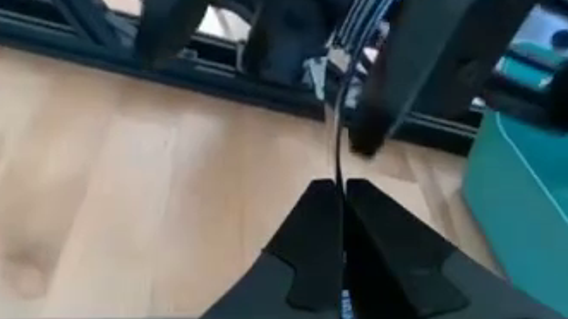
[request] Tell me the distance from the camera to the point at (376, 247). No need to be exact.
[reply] 3 in
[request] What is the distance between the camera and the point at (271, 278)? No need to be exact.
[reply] 3 in
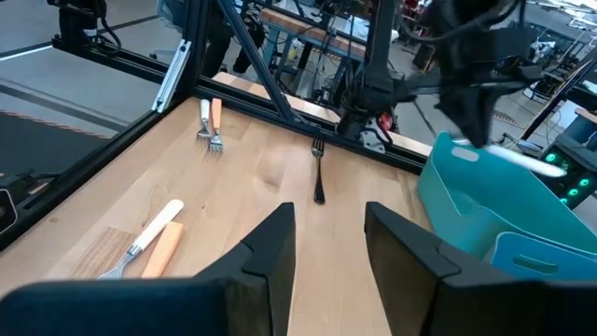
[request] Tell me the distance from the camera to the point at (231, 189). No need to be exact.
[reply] 17 in
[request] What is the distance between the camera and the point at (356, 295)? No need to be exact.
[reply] 14 in
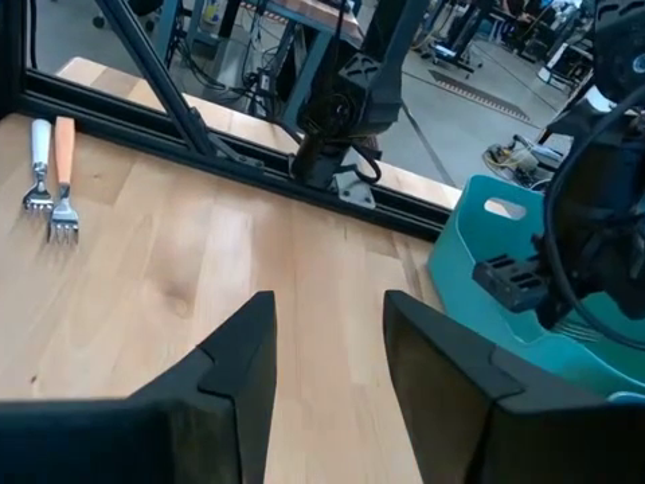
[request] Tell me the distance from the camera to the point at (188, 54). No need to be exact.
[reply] 97 in
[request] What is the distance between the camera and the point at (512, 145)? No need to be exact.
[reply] 151 in
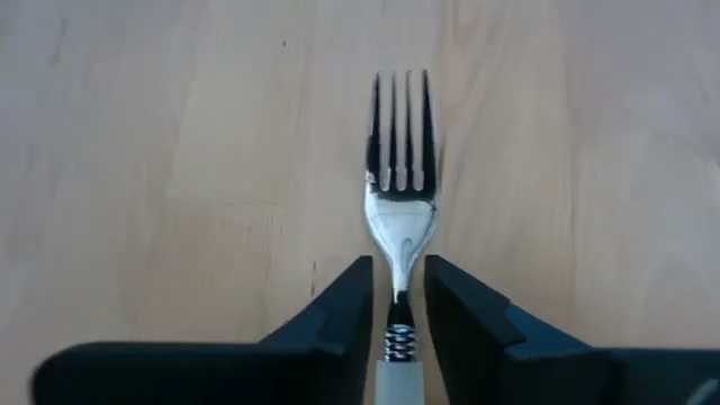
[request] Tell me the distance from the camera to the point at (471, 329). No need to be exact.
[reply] 3 in
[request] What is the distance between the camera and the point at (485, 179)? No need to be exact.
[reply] 5 in
